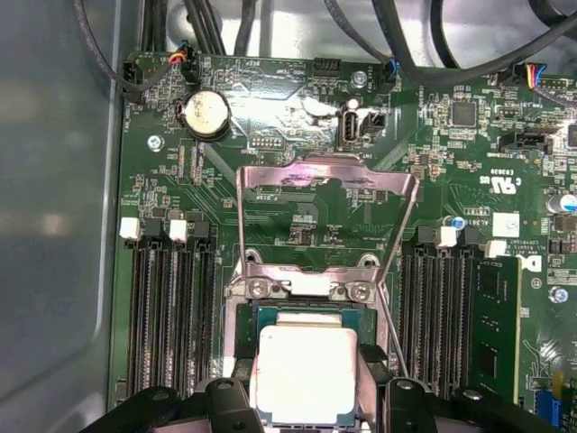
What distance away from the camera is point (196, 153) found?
0.553 ft

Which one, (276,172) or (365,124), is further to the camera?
(365,124)

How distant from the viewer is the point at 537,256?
17.2 cm

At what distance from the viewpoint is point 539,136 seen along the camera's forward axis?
0.533ft

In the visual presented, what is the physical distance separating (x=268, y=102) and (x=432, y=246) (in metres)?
0.101

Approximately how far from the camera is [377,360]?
0.447ft

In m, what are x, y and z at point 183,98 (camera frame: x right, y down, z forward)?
(-0.048, -0.057, 0.164)

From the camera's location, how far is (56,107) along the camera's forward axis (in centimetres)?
12.3

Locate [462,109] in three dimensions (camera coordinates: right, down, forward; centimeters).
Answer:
(8.5, -5.4, 17.2)

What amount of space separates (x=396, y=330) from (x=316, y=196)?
7.4 centimetres

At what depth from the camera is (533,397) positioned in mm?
171

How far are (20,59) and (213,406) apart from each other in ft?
0.377

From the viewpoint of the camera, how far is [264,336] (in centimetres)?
15.5

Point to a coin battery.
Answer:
[206, 113]

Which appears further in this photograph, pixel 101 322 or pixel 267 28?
pixel 267 28

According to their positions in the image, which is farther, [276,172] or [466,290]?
[466,290]

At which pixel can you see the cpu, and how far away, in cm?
(301,374), 15.3 cm

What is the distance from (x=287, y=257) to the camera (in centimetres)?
16.8
